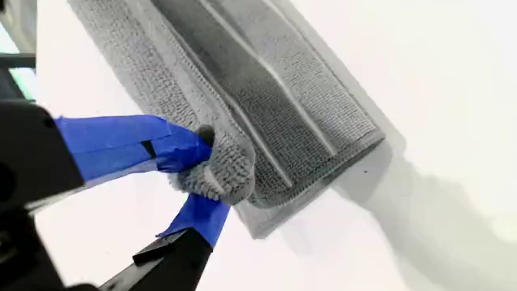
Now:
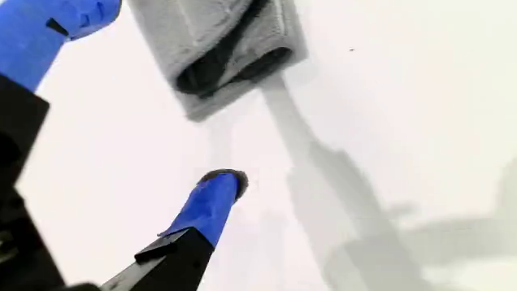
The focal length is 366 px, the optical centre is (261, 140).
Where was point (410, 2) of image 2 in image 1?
[390, 126]
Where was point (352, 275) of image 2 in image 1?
out of view
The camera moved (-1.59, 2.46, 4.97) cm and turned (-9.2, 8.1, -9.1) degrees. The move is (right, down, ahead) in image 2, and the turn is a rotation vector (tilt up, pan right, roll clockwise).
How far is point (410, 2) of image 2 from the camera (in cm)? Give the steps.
In image 1: (390, 126)
Lens distortion: small
With the camera's turn undone = (390, 126) rotated by (9.2, -8.1, 9.1) degrees = (341, 84)
Disparity in y = 84 − 2 = 82 px
Pixels from centre = 84 − 140 = -56 px
Depth = (focal length × move down − pixels from centre × move ahead) ÷ disparity = (366 × 2.46 − (-56) × 4.97) ÷ 82 = (900.36 − (-278.32)) ÷ 82 = 1178.68 ÷ 82 = 14.4 cm
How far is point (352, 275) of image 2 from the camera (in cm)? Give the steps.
In image 1: out of view, so can't triangulate
Estimated depth ≈ 17.7 cm
